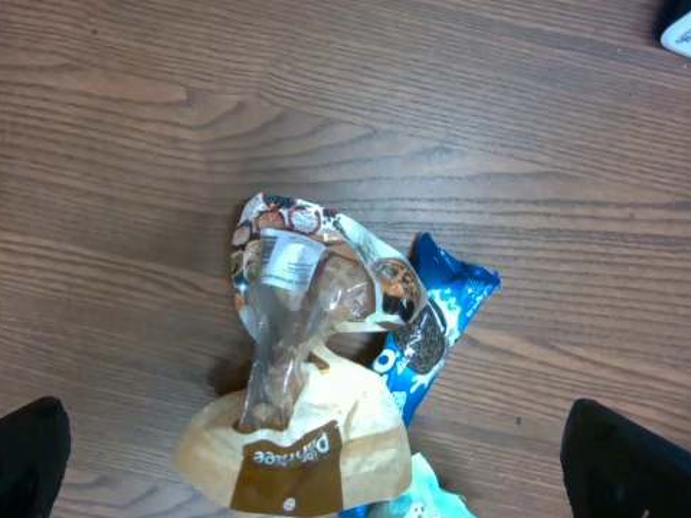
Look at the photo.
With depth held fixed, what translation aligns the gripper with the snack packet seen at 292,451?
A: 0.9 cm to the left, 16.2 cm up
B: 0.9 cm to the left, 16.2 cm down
B

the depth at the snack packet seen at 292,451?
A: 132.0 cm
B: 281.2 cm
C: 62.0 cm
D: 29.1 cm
D

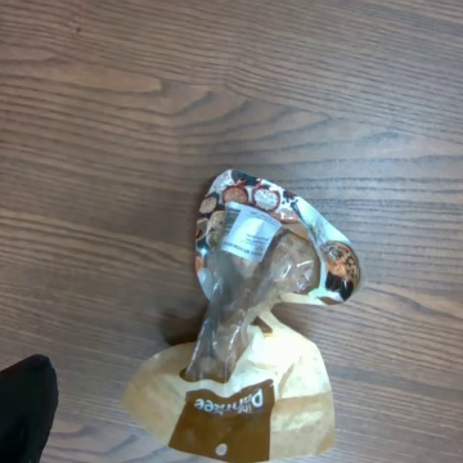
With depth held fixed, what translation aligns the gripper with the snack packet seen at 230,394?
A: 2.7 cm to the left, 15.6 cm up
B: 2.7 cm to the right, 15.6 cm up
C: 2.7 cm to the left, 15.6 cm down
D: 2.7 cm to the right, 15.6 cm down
C

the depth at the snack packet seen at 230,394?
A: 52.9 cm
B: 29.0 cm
B

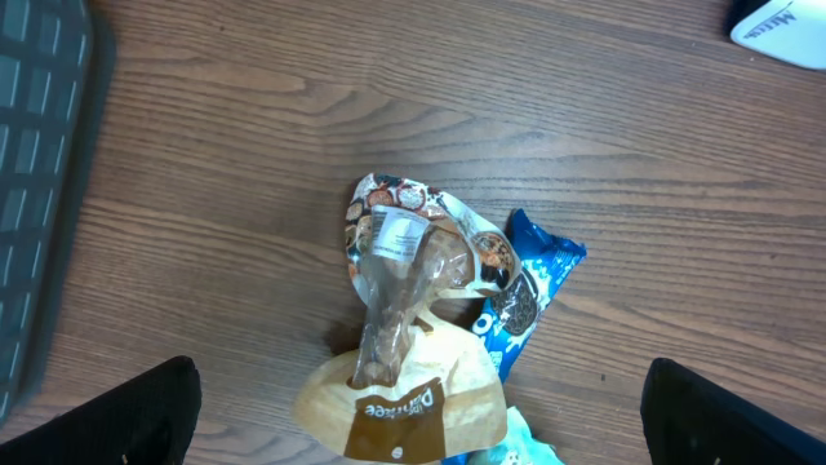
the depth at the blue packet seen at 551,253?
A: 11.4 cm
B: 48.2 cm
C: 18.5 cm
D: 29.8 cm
D

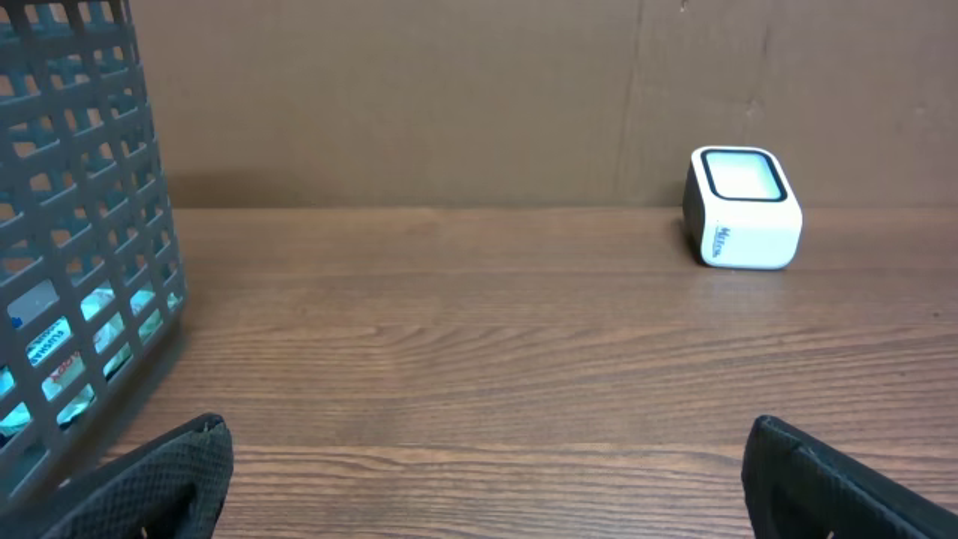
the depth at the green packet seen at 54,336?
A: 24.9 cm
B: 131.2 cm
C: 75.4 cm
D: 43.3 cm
A

